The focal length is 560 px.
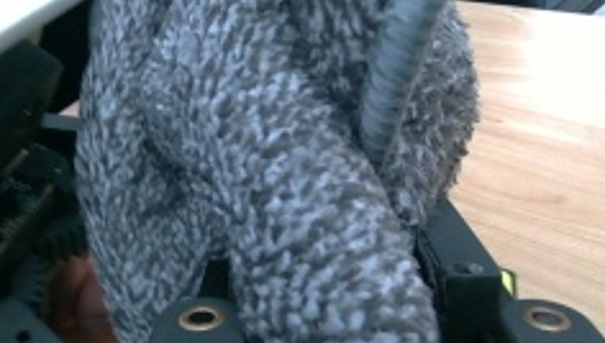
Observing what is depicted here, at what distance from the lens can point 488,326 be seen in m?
0.076

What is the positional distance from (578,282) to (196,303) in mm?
255

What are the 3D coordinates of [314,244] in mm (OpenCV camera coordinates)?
(1, 9, 69)

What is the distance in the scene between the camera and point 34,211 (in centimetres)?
13.3

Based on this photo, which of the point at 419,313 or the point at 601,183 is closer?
the point at 419,313

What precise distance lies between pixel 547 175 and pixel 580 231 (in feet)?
0.172

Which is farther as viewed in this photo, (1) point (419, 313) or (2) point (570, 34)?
(2) point (570, 34)

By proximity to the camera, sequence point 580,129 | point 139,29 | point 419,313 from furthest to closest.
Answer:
point 580,129 → point 139,29 → point 419,313

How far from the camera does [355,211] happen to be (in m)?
0.070

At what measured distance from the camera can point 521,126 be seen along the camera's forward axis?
39.3 centimetres

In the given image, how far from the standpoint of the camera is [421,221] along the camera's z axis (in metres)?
0.085

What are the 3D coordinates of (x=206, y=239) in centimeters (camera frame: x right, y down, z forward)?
(-1.5, 1.1, 8.9)

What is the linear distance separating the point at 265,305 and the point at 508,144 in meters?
0.344

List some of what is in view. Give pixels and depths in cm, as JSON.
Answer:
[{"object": "cloth", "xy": [290, 147], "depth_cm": 7.4}]

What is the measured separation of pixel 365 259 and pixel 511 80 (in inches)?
16.49

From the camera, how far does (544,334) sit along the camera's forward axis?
0.069 metres

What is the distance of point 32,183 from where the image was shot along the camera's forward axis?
0.137 m

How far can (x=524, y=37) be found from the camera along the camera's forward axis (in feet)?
1.650
